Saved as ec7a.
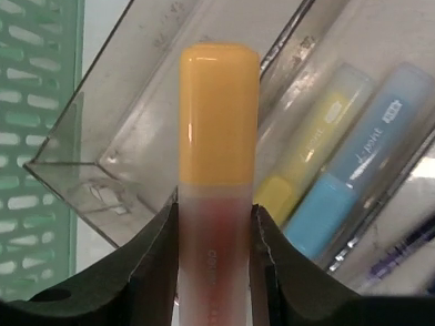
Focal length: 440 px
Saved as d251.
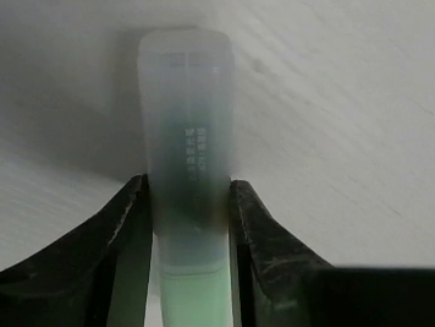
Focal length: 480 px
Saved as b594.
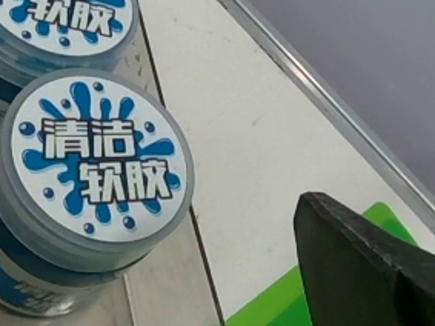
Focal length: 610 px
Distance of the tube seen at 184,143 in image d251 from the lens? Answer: Roughly 5.2 inches.
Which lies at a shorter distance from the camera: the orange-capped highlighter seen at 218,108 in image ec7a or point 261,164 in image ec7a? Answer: The nearer one is the orange-capped highlighter seen at 218,108 in image ec7a.
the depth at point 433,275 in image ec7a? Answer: Approximately 9.2 inches.
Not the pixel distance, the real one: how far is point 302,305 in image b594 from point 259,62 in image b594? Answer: Best guess: 5.7 inches.
